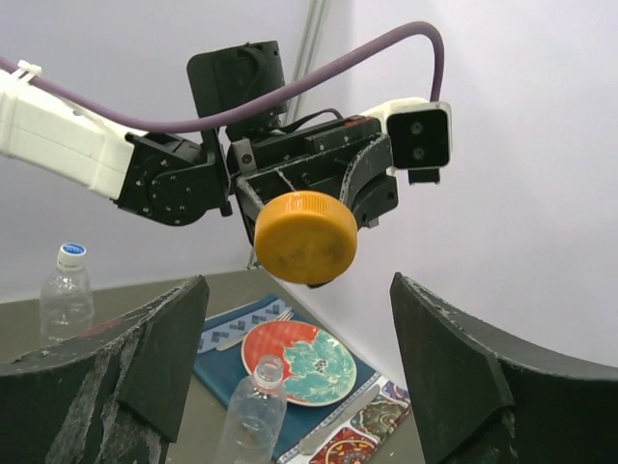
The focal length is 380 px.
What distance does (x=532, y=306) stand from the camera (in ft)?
1.903

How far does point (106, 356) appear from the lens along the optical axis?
7.5 centimetres

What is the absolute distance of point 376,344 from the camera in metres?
0.803

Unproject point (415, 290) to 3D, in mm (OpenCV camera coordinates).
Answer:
(36, 18, 127)

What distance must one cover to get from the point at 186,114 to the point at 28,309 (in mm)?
470

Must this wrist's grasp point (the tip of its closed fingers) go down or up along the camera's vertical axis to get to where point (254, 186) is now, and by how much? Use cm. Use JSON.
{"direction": "up", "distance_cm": 4.8}

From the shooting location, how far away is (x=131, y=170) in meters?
0.283

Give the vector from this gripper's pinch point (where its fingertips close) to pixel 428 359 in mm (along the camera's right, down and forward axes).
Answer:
(38, 15, -42)

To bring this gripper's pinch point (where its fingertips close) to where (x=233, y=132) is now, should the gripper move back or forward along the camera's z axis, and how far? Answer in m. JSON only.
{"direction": "forward", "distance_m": 0.106}

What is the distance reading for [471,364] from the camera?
80mm

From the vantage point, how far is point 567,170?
0.540 meters

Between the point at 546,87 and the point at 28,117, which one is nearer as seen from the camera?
the point at 28,117

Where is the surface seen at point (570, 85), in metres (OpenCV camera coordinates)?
(0.371, -0.212, 0.531)

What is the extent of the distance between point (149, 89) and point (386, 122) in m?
0.614

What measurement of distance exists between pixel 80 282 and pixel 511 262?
2.083 feet

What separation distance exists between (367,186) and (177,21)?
0.639m

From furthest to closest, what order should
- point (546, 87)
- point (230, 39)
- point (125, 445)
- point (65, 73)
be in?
point (230, 39)
point (65, 73)
point (546, 87)
point (125, 445)

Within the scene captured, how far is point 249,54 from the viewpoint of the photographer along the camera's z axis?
253mm

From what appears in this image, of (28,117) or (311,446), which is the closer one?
(28,117)

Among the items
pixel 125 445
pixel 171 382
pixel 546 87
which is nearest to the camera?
pixel 125 445

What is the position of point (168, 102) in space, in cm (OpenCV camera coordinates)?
(-28.1, -26.5, 75.4)

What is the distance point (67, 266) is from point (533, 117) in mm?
690

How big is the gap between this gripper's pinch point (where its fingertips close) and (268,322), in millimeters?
643

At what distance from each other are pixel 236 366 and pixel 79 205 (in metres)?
0.439

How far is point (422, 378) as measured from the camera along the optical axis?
0.368 feet

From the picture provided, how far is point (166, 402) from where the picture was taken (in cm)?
10.5

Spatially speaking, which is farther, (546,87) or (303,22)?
(303,22)
